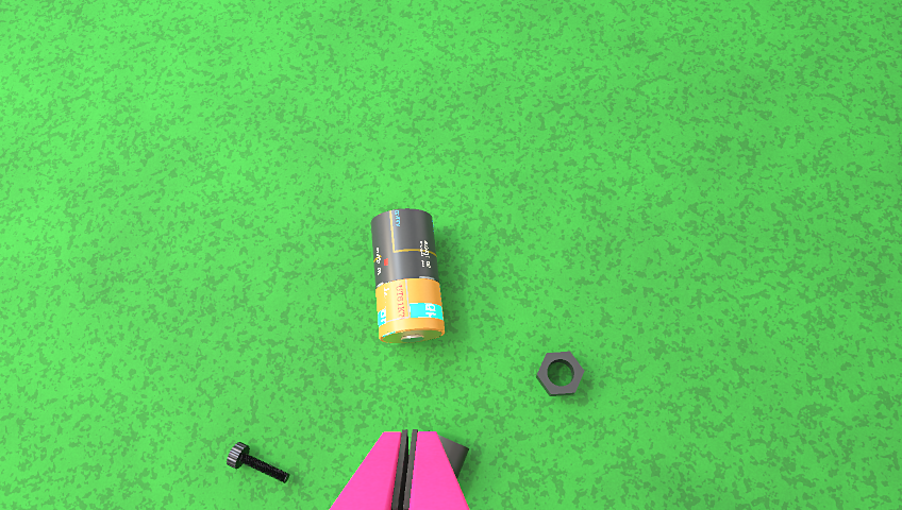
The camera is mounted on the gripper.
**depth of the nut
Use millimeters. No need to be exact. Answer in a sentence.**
Judging by eye, the nut is 243 millimetres from the camera.

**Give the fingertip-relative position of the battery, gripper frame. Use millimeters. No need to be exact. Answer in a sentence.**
For the jaws to reach the battery, they need to travel 9 millimetres to the left, 1 millimetre up and 116 millimetres forward.

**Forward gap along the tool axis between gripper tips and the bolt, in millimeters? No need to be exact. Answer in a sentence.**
Only counting the approach direction, the bolt is forward of the fingertip plane by 98 millimetres.

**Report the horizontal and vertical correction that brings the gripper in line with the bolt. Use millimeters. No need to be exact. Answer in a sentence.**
Aiming the tool tip at the bolt without moving forward requires 73 millimetres to the left and 68 millimetres down.

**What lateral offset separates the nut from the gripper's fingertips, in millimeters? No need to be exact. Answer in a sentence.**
Measured sideways from the fingers, the position of the nut is 55 millimetres to the right.

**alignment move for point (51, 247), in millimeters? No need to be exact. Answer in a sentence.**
The horizontal and vertical correction to target point (51, 247) is 175 millimetres to the left and 1 millimetre up.

